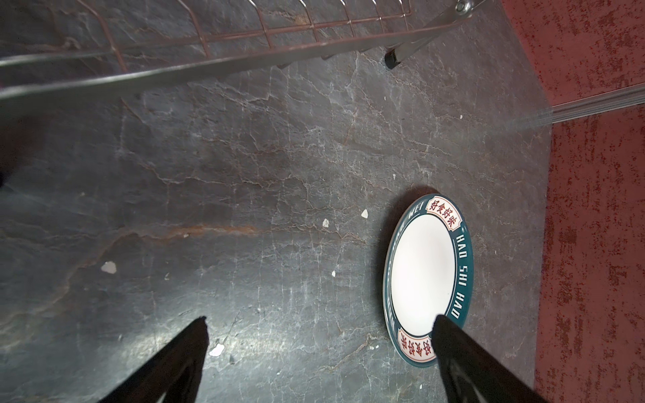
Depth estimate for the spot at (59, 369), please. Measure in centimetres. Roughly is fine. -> 11 centimetres
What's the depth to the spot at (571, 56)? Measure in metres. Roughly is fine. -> 0.52 metres
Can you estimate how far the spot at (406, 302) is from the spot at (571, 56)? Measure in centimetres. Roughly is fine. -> 69 centimetres
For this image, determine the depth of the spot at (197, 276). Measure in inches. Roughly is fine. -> 6 inches
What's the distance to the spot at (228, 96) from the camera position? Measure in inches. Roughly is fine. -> 6 inches
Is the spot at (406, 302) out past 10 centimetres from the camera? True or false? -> True
